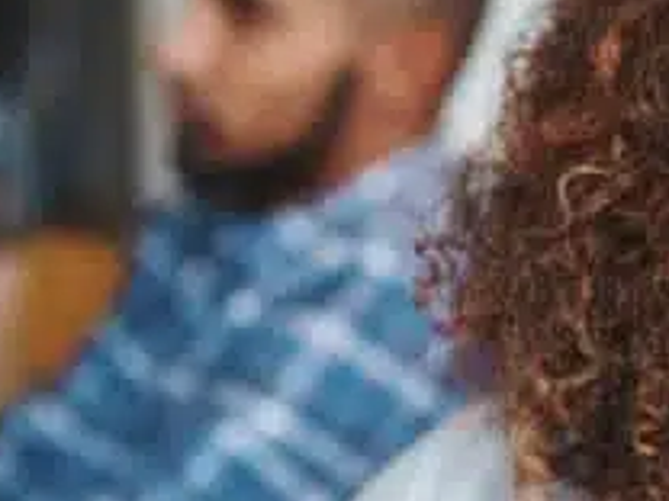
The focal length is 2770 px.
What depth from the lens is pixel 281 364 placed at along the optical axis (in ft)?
5.55

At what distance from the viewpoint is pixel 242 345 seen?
5.70 ft

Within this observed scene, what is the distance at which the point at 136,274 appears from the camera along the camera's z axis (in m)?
1.96

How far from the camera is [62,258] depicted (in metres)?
2.95

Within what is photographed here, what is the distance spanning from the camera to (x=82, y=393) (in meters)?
1.92

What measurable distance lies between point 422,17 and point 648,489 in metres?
0.93

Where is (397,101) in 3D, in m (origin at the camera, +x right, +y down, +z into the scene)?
(0.04, -0.10, 1.94)

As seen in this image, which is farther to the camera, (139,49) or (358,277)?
(139,49)

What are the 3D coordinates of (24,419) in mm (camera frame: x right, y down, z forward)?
(-210, 116, 1938)

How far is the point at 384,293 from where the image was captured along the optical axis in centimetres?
172

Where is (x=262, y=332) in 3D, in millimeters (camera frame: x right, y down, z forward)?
(-44, 51, 1728)

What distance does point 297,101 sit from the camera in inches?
75.4

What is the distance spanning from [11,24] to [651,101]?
4039 mm

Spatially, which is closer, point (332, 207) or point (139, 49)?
point (332, 207)

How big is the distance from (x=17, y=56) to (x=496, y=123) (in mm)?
3846

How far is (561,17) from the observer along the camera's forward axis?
1.19 m

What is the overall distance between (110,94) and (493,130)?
12.0 feet

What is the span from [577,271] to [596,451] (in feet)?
0.26

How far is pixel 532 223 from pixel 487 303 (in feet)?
0.17

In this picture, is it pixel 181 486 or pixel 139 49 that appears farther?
pixel 139 49

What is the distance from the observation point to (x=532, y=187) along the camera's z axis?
1.13 metres
